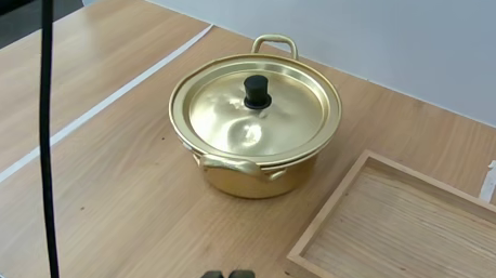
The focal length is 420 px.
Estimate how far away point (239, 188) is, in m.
0.409
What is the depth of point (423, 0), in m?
0.462
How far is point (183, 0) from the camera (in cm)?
66.2
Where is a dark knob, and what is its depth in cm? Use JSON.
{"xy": [257, 100], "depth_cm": 40.4}
